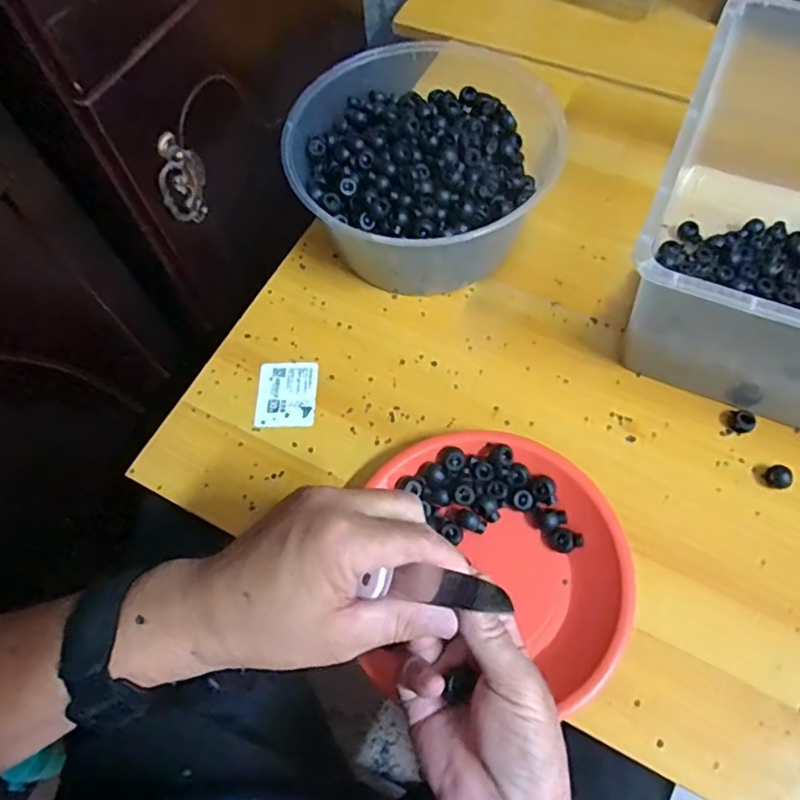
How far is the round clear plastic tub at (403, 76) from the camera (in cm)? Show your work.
Endpoints: (280, 156), (565, 156)
True size ≈ 25.8 cm
Size in the image = 565 - 280 = 285 px
Focal length ≈ 590 px
Distance from the camera = focal length * true size / size in the image = 590 * 25.8 / 285 = 53.4 cm
